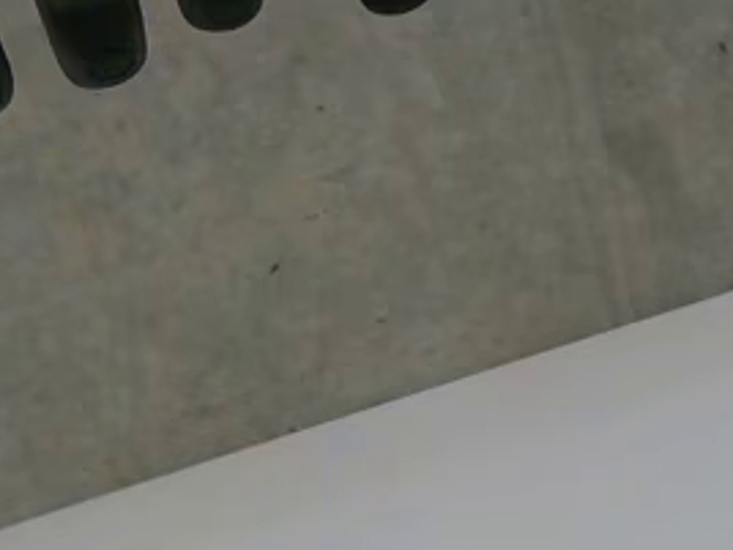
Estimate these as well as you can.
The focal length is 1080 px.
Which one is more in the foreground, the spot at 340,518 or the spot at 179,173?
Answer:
The spot at 340,518
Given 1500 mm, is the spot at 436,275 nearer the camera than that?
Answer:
Yes
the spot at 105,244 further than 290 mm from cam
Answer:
Yes
